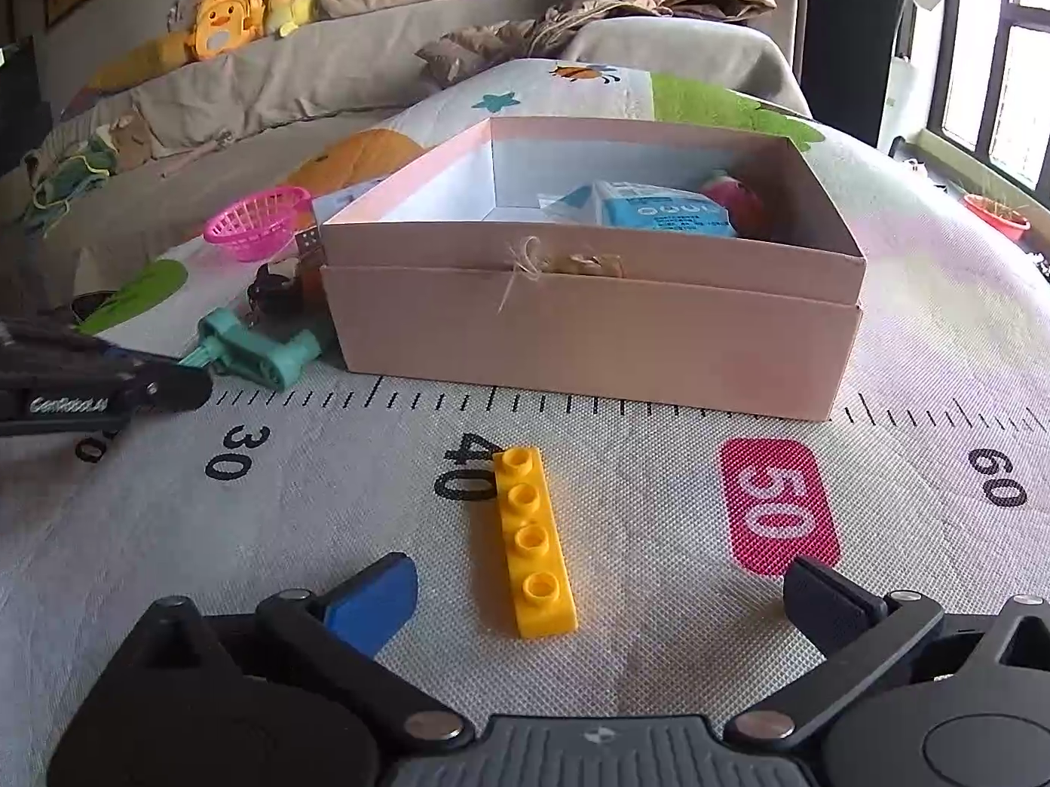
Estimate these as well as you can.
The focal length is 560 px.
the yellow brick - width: 1.6cm
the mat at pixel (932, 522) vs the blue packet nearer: the mat
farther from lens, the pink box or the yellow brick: the pink box
